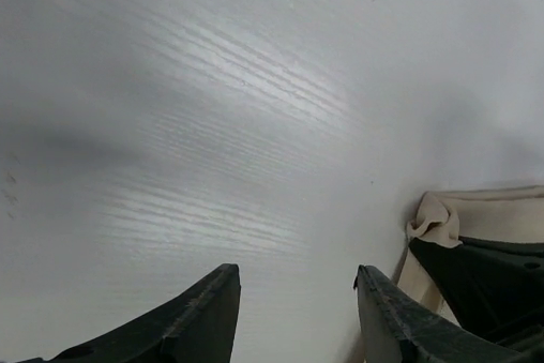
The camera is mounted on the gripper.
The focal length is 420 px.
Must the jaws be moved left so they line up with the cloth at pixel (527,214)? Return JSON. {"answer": false}
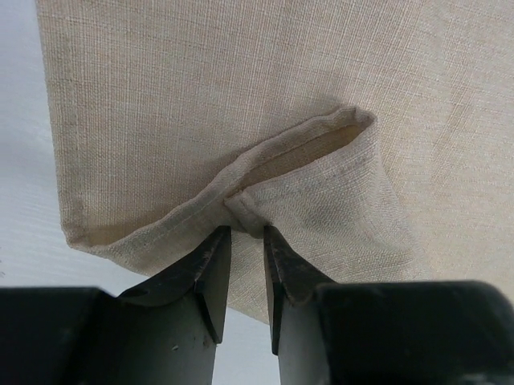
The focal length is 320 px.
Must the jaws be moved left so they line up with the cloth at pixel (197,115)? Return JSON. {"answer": true}
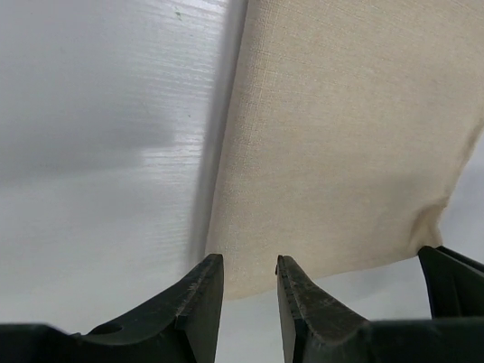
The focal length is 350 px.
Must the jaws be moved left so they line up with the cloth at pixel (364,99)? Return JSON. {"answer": false}
